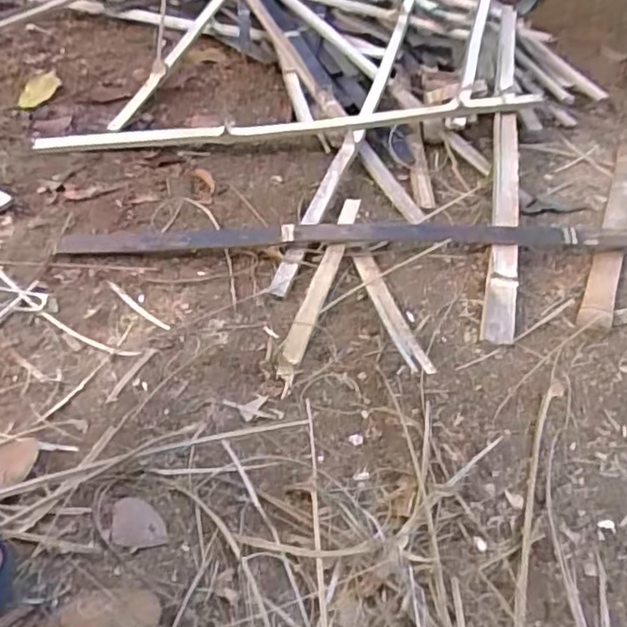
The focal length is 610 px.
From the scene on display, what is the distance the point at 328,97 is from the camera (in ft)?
3.666

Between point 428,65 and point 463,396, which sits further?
point 428,65

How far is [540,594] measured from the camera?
1.910ft

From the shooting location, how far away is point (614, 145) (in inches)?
44.88

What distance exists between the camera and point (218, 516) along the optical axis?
2.028ft

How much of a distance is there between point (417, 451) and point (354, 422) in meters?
0.078

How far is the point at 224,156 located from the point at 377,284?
0.414 m

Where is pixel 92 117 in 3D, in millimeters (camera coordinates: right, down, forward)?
(-416, -370, 1147)

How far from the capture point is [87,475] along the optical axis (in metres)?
0.610

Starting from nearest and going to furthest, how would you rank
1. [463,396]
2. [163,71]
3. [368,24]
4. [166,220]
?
[463,396]
[166,220]
[163,71]
[368,24]

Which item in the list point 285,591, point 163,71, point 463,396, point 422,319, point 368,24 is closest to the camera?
point 285,591

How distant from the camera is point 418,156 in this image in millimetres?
1059

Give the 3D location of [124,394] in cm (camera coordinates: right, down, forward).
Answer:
(-21.7, 9.3, 70.8)

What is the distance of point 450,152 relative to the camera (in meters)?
1.072

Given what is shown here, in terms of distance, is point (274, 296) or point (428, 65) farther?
point (428, 65)

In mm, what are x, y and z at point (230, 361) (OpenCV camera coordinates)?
(-102, 59, 753)

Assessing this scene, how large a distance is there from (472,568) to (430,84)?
90.2 cm

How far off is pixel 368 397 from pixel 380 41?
0.866m

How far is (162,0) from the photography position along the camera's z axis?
1421 millimetres

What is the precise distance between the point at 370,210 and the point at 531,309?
30.3cm

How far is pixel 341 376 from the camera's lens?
739mm

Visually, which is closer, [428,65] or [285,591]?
[285,591]

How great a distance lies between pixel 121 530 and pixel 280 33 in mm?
1032
